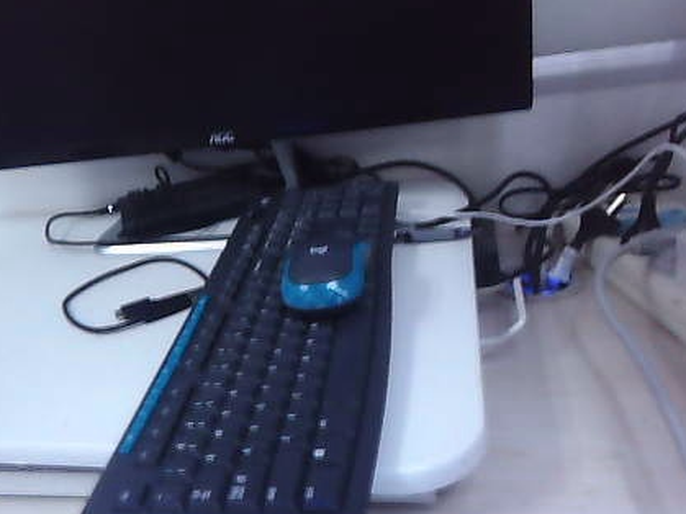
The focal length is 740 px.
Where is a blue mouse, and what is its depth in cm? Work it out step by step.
Location: (324, 267)
Endpoints: (284, 274), (365, 274)
Size in the image = 365 - 284 = 81 px
True size ≈ 5.3 cm
Depth = focal length · true size / size in the image = 740 · 5.3 / 81 = 48.4 cm
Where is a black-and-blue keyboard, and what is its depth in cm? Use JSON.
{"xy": [252, 434], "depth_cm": 39.7}
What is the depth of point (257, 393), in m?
0.432
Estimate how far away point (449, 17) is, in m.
0.595
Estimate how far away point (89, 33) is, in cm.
67.7
